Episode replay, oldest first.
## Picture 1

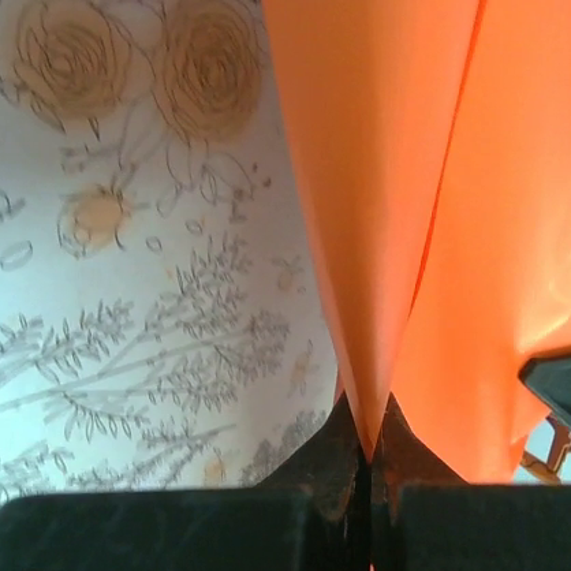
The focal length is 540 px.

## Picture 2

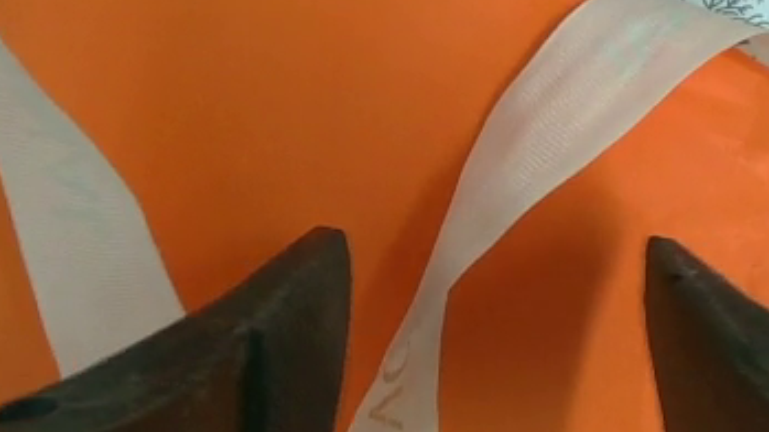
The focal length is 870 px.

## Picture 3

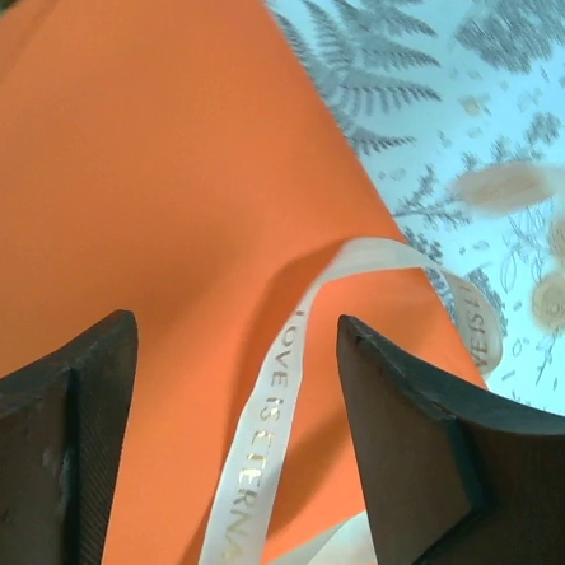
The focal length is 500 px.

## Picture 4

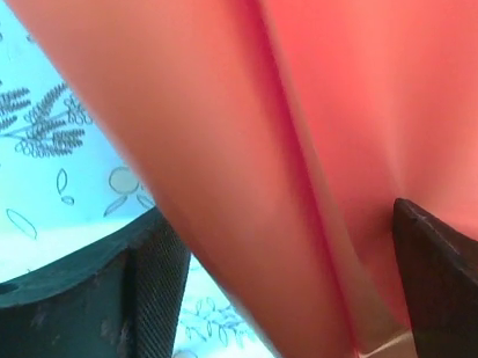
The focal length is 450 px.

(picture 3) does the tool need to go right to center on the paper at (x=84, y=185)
No.
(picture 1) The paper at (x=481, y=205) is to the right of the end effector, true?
Yes.
